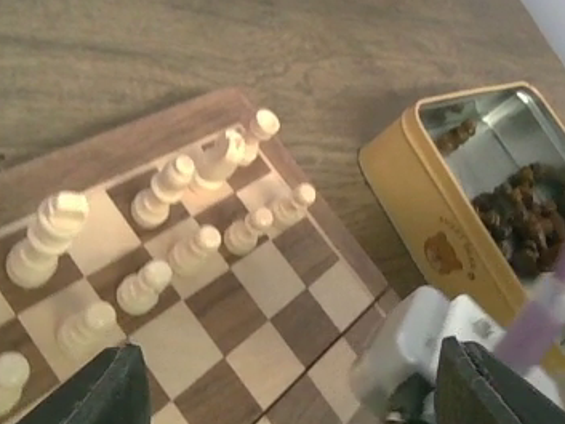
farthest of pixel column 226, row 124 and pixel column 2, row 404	pixel column 226, row 124
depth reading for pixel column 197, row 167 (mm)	314
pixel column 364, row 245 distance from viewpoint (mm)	390
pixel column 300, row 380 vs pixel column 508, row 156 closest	pixel column 300, row 380
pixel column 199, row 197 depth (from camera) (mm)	306
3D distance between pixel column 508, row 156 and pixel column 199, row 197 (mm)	332
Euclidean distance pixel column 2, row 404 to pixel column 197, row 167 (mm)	141
